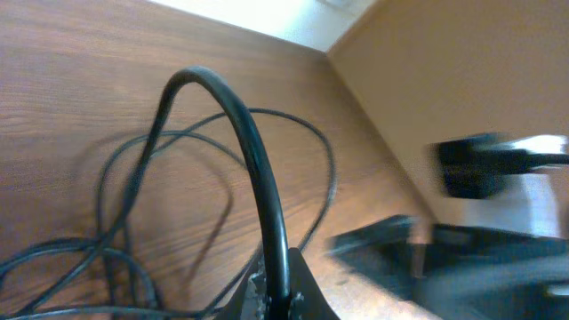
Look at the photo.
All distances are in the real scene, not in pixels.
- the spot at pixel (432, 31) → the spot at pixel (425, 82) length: 12.7 cm
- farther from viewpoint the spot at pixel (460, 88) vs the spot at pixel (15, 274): the spot at pixel (460, 88)
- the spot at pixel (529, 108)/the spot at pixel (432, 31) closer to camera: the spot at pixel (529, 108)
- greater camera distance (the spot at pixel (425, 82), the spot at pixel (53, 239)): the spot at pixel (425, 82)
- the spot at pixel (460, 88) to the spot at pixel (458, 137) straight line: 12.2 cm
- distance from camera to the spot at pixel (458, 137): 73.1 cm
